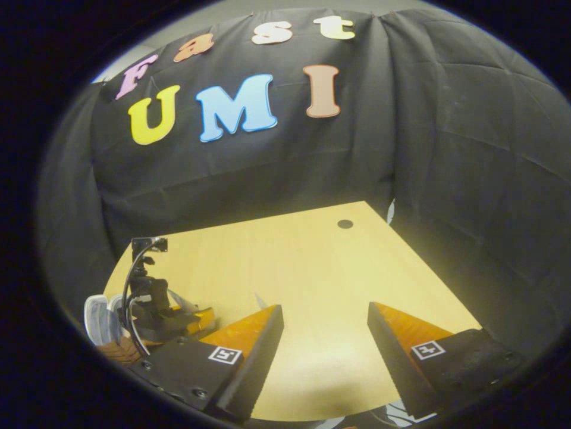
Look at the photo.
- So how far away from us is the surface at (x=313, y=305) in this picture?
- 374mm
- If I'm looking through this camera, how far away is the surface at (x=313, y=236)?
- 599mm
- Which of the surface at (x=282, y=360) and the surface at (x=214, y=137) is at the greater distance from the camera?
- the surface at (x=214, y=137)
- Does the camera see the surface at (x=444, y=207) from a shorter distance than the surface at (x=486, y=205)?
- nope
- Give the 3D distance separating the surface at (x=313, y=236) and the surface at (x=445, y=219).
- 529mm
- How far is the surface at (x=445, y=219) from where the picture was taken?
- 549mm
- how far away is the surface at (x=486, y=205) from the surface at (x=282, y=360)
- 755mm
- how far away is the surface at (x=313, y=305) from the surface at (x=444, y=207)
- 629mm
